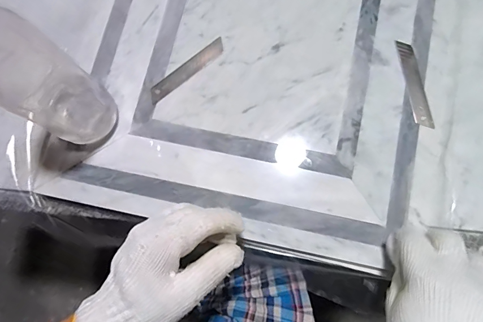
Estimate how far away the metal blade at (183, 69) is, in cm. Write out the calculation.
Edge pixels: (151, 97), (222, 43)
Physical span ≈ 9.7 cm
Span in pixels = sqrt((222 - 151)^2 + (97 - 43)^2) = 89 px
Focal length ≈ 370 px
Depth = focal length * physical span / span in pixels = 370 * 9.7 / 89 = 40.3 cm
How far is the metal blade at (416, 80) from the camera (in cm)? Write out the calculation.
Edge pixels: (402, 42), (425, 127)
Physical span ≈ 9.5 cm
Span in pixels = sqrt((425 - 402)^2 + (127 - 42)^2) = 88 px
Depth = focal length * physical span / span in pixels = 370 * 9.5 / 88 = 39.9 cm
